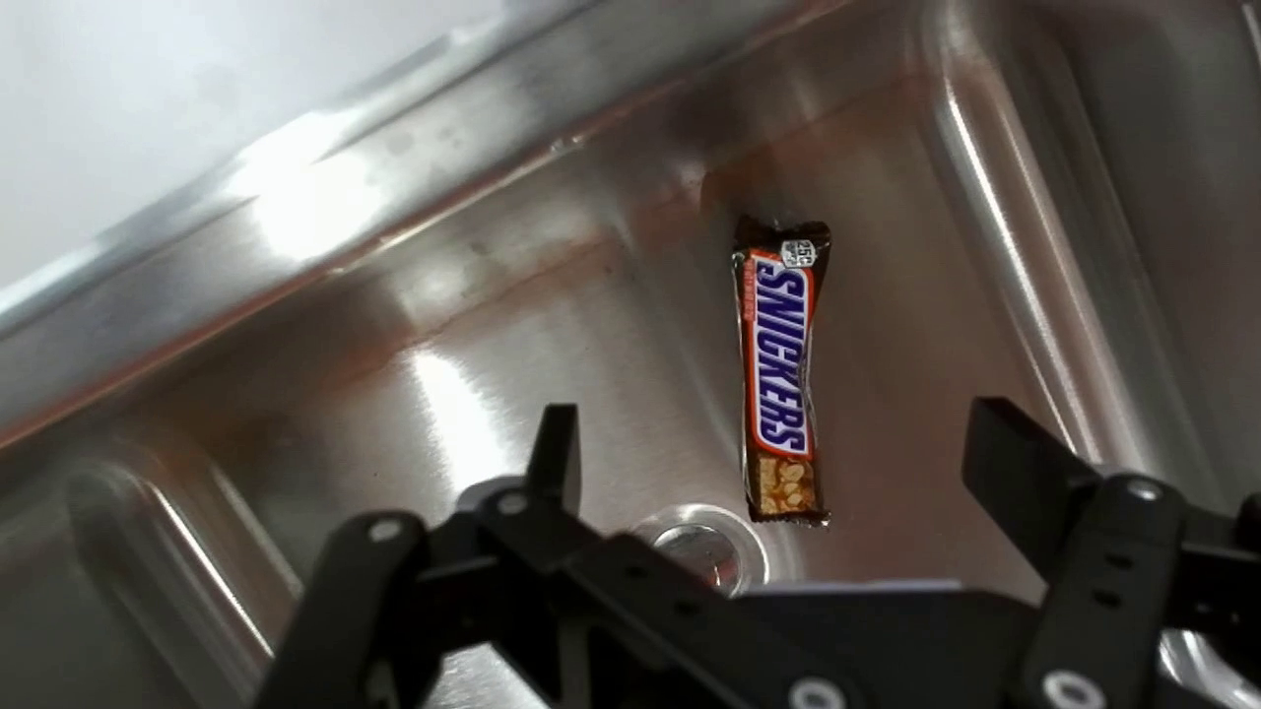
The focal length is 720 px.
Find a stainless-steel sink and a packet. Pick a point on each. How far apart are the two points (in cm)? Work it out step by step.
Stainless-steel sink: at (887, 346), depth: about 29.3 cm
Packet: at (778, 358), depth: about 28.1 cm
Gap in the image plane: about 4.7 cm
Depth gap = 29.3 - 28.1 = 1.2 cm
Distance = sqrt(gap in the image plane^2 + depth gap^2) = sqrt(4.7^2 + 1.2^2) = 4.9 cm
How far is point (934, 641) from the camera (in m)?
0.088
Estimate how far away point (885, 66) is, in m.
0.264
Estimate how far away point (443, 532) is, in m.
0.118
